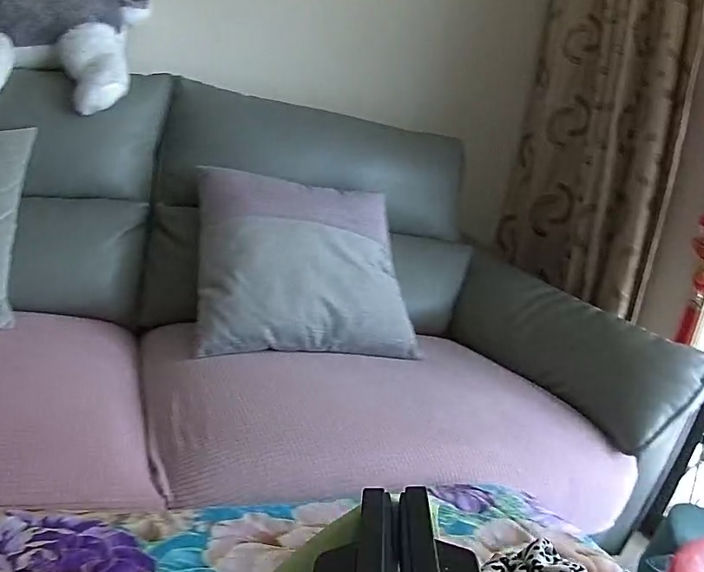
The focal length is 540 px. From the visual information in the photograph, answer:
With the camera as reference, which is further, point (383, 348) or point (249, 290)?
point (383, 348)

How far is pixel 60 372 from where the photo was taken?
0.651m

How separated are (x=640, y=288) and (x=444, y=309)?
1.640 feet

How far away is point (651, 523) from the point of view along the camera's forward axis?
1.101 metres

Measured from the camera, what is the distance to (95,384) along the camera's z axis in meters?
0.659

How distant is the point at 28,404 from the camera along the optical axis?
54.8cm

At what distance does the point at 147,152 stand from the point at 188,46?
36.0 centimetres

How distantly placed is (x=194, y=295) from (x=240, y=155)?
0.317 metres

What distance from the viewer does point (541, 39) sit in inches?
64.32

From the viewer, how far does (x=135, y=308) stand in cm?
98.0

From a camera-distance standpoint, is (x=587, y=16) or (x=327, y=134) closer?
(x=327, y=134)

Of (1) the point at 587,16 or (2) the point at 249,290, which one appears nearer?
(2) the point at 249,290

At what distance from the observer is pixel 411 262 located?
4.081 ft

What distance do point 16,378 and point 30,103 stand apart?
603 mm

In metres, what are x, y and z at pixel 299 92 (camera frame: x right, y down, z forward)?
(-0.143, -0.524, 1.370)

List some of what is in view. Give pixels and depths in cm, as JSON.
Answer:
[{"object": "plush husky", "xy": [33, 30], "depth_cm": 89.8}, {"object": "grey sofa", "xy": [85, 187], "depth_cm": 96.2}]

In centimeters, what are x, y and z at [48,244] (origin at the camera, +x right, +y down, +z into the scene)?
(-55.9, -9.5, 87.2)

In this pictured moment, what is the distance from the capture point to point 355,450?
633 mm
